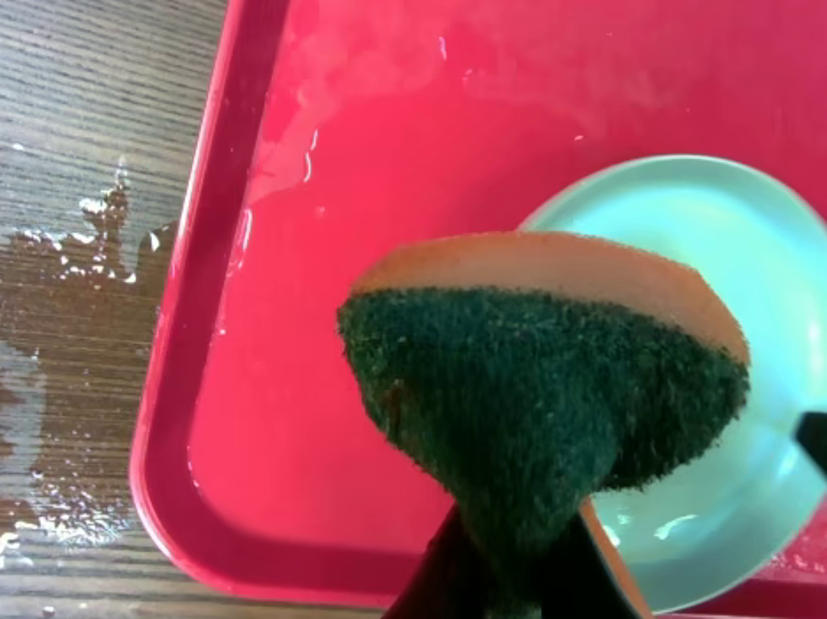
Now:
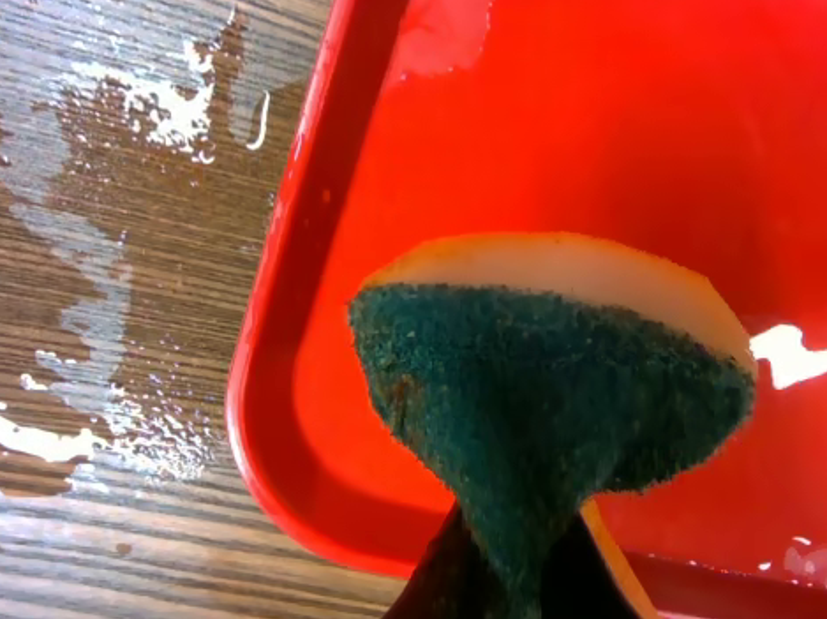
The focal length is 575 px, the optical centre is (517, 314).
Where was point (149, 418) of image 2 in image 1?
[66, 496]
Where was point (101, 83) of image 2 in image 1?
[13, 239]
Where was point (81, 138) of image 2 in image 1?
out of view
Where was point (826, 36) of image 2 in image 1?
[578, 147]
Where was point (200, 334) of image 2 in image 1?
[107, 422]
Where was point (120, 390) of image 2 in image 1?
[40, 476]
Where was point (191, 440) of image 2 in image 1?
[104, 510]
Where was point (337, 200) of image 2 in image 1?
[211, 306]
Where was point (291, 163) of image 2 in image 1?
[168, 286]
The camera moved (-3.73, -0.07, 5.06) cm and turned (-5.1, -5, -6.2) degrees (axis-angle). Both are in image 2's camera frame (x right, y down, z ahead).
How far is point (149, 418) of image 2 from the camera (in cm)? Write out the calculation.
Same point in image 1: (66, 496)
Lens distortion: small
Without the rotation = (66, 496) rotated by (5.1, 5, 6.2) degrees = (137, 389)
Shift in y = 389 - 418 = -29 px
Pixels from centre = 389 - 314 = 75 px
Depth = (focal length * move down - pixels from centre * move ahead) / shift = (575 * (-0.07) - 75 * 5.06) / (-29) = (-40.25 - 379.5) / (-29) = -419.75 / (-29) = 14.5 cm
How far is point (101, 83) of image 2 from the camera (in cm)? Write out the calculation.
Same point in image 1: (13, 239)
Lens distortion: small
Without the rotation = (13, 239) rotated by (5.1, 5, 6.2) degrees = (100, 144)
Shift in y = 144 - 83 = 61 px
Pixels from centre = 144 - 314 = -170 px
Depth = (focal length * move down - pixels from centre * move ahead) / shift = (575 * (-0.07) - (-170) * 5.06) / 61 = (-40.25 - (-860.2)) / 61 = 819.95 / 61 = 13.4 cm
